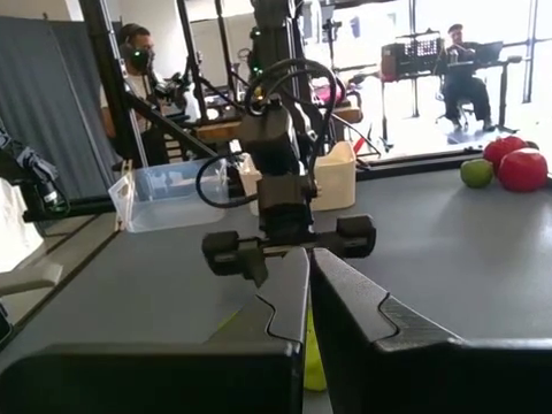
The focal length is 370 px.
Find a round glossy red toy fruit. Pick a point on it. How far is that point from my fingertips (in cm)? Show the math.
Where the fingertips would meet: pixel (320, 271), depth ≈ 10.9 cm
Round glossy red toy fruit: pixel (523, 168), depth ≈ 55.5 cm
Forward = object depth − fingertip depth = 55.5 − 10.9 = 44.6 cm
Right of the fingertips ≈ 35.0 cm
Down from the fingertips ≈ -7.8 cm
Distance = √(forward² + right² + down²) = √(44.6² + 35.0² + (-7.8)²) = 57.2 cm
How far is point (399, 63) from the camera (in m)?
3.062
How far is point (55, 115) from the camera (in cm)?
227.6
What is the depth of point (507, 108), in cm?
337.7
